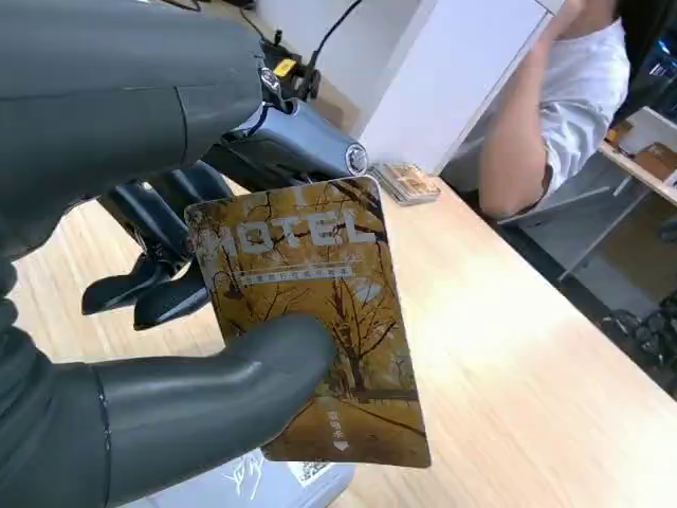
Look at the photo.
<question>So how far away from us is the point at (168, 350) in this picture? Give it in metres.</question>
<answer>0.247 m</answer>
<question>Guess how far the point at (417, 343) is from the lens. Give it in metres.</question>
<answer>0.358 m</answer>
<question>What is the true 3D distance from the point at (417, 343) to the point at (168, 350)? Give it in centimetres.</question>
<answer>19.0 cm</answer>
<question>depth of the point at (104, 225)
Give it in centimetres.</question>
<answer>28.7 cm</answer>
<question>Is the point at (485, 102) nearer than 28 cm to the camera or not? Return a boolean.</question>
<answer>false</answer>
